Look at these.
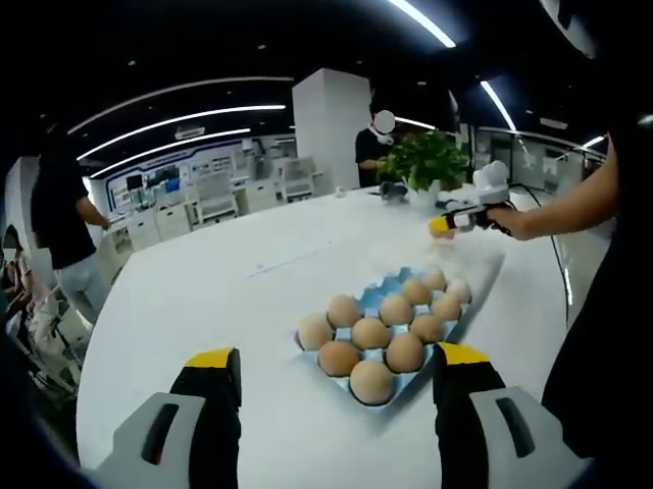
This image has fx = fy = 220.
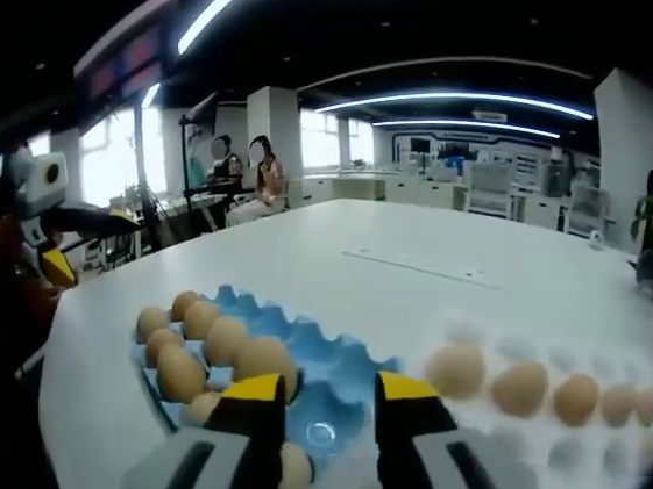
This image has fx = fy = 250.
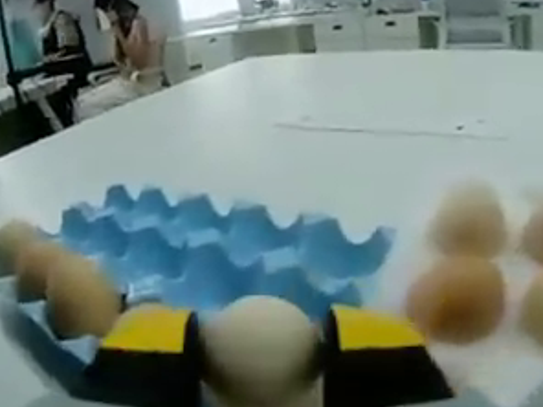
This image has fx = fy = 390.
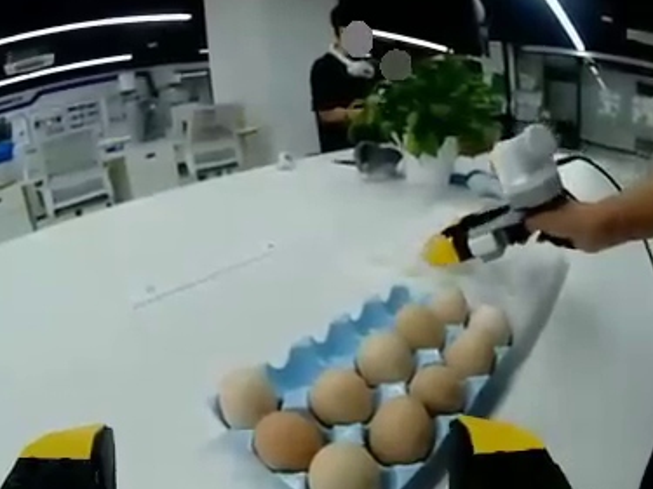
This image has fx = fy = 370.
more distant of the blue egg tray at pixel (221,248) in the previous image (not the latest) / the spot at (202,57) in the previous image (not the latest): the spot at (202,57) in the previous image (not the latest)
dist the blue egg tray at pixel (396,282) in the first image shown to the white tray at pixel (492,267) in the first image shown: 0.25m
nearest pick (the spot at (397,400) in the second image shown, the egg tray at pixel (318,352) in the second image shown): the spot at (397,400) in the second image shown
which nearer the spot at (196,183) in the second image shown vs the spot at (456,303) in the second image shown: the spot at (456,303) in the second image shown
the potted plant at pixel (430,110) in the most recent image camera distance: 0.76m
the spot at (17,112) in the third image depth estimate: 1.75m
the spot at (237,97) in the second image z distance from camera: 4.11m
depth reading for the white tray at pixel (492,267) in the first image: 0.39m
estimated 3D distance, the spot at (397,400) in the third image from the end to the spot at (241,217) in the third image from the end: 2.17m
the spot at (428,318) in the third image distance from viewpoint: 0.14m
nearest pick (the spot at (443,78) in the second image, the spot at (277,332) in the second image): the spot at (277,332) in the second image
